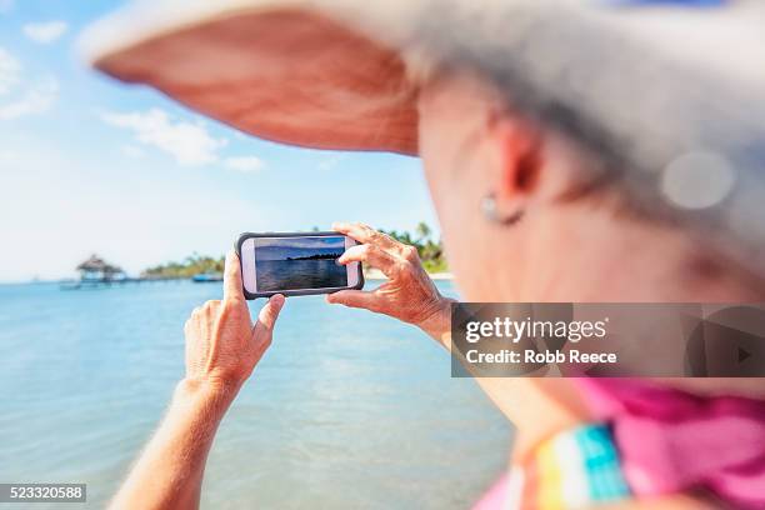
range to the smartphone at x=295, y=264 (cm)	91
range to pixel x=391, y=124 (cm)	52
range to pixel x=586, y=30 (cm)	45
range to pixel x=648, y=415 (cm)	53
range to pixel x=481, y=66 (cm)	47
